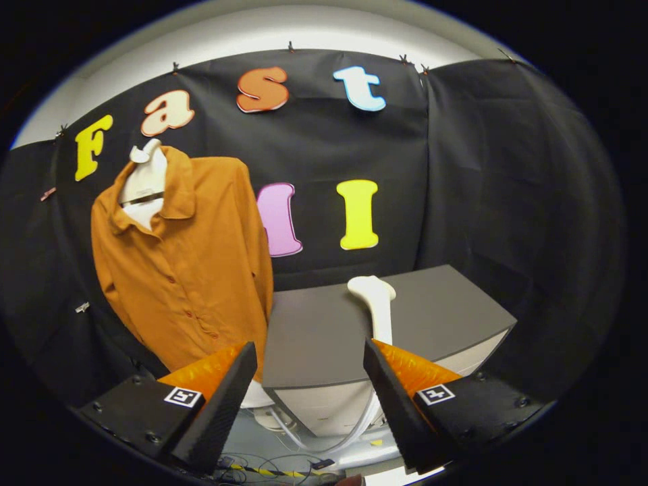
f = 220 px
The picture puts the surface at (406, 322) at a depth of thirty-nine centimetres.
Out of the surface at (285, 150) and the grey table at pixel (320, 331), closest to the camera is the grey table at pixel (320, 331).
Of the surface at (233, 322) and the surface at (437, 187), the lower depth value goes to the surface at (233, 322).
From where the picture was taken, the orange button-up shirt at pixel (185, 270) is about thirty-seven centimetres away.
